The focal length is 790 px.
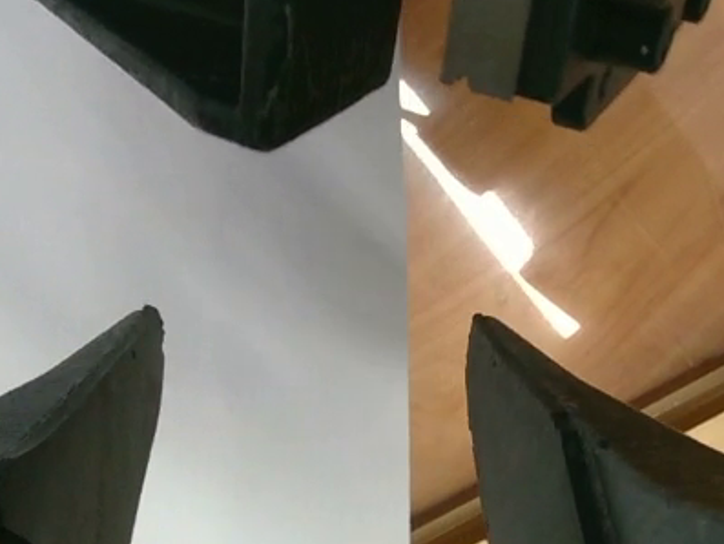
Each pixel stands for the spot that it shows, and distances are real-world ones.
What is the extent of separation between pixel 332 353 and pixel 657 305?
0.102m

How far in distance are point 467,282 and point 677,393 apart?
0.248ft

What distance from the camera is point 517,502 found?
114mm

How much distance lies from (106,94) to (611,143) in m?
0.145

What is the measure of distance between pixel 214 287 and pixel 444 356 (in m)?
0.072

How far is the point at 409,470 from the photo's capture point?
9.58 inches

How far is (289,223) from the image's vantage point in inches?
8.76

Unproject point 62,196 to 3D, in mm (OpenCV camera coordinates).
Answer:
(-83, -21, 214)

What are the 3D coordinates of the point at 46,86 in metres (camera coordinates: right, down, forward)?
(-0.085, -0.050, 0.207)

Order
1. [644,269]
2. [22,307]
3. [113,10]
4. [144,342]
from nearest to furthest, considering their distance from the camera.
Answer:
[113,10], [144,342], [22,307], [644,269]

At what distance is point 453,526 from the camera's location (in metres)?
0.247

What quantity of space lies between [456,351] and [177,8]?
169 mm

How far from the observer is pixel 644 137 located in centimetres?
23.6

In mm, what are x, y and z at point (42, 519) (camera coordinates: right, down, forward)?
(-34, 26, 83)

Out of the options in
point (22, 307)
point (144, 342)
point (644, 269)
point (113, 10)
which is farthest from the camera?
point (644, 269)

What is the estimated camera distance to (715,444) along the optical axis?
0.240 metres

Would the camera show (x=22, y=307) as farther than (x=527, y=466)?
Yes

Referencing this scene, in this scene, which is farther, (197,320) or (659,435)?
(197,320)

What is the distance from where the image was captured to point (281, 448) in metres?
0.237

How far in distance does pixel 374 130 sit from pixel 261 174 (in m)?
0.034

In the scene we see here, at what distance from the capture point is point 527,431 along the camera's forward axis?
0.355 ft

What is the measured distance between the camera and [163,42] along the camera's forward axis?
0.278ft

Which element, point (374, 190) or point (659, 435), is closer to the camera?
point (659, 435)
